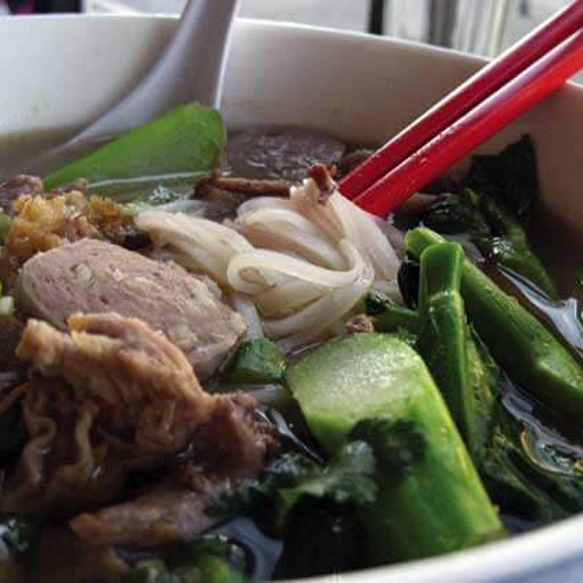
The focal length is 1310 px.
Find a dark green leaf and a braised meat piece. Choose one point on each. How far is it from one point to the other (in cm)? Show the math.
Dark green leaf: at (303, 485), depth ≈ 23.3 cm
Braised meat piece: at (129, 296), depth ≈ 27.1 cm
Gap in the image plane ≈ 5.1 cm
Depth gap = 27.1 - 23.3 = 3.8 cm
Straight-line distance = sqrt(gap in the image plane^2 + depth gap^2) = sqrt(5.1^2 + 3.8^2) = 6.4 cm
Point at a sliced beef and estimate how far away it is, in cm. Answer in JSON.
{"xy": [121, 414], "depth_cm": 23.8}
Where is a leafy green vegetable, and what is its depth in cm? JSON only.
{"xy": [539, 358], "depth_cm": 27.0}
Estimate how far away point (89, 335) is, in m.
0.23
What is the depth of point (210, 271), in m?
0.30
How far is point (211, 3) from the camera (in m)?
0.39
